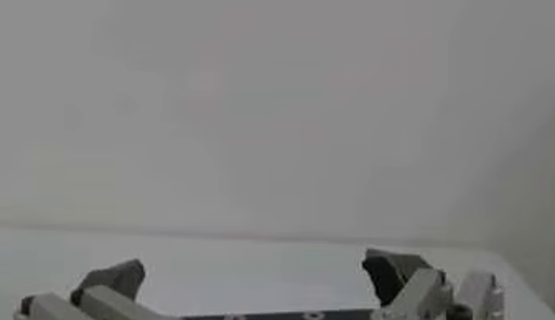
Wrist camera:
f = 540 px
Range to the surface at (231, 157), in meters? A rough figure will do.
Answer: 0.63 m
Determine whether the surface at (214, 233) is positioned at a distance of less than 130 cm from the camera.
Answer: yes
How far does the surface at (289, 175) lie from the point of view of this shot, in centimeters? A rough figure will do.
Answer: 64 cm
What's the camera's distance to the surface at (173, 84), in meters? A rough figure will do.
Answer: 0.61 m
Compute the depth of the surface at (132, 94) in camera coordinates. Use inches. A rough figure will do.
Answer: 24 in
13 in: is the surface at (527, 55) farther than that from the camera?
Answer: yes
